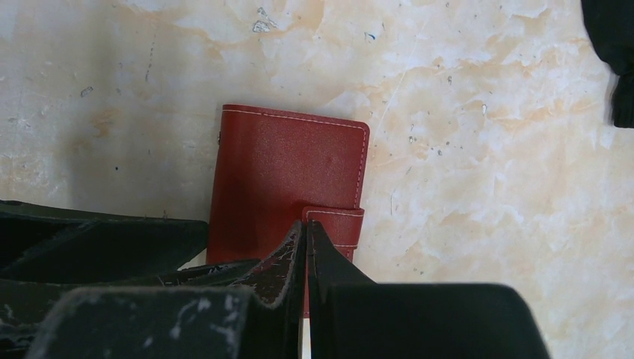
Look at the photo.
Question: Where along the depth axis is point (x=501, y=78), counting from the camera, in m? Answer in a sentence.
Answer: From the viewpoint of this photo, point (x=501, y=78) is 0.197 metres away.

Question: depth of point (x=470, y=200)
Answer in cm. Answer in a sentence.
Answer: From the lens, point (x=470, y=200) is about 20.6 centimetres away.

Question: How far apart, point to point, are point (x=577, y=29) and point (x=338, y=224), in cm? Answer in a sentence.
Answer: Going straight from point (x=577, y=29) to point (x=338, y=224) covers 20.1 centimetres.

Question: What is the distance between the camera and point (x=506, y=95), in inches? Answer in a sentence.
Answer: Point (x=506, y=95) appears at a camera distance of 7.9 inches.

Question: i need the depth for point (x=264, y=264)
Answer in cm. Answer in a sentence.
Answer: Along the camera's viewing axis, point (x=264, y=264) is 9.3 centimetres out.

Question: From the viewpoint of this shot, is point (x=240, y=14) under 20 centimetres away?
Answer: Yes

